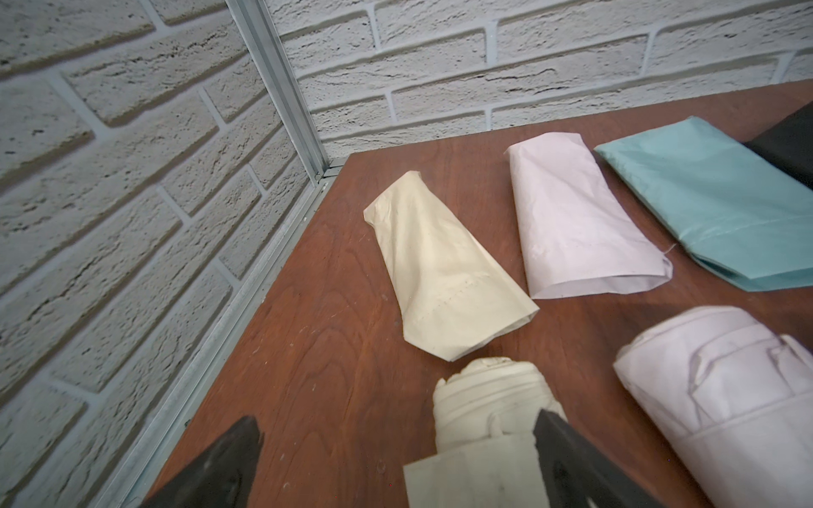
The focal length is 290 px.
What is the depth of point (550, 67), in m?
0.372
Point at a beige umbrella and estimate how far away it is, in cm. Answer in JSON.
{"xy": [488, 408], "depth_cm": 12.8}
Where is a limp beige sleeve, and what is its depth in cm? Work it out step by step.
Pixel: (443, 272)
Edges: (399, 307), (476, 238)
Size in the image = √((476 − 399)² + (307 − 238)²) = 103 px
Actual size ≈ 7.8 cm
Depth = focal length × actual size ÷ size in the image = 290 × 7.8 ÷ 103 = 22.0 cm
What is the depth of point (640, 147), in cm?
26.8
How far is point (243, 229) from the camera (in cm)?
37.0
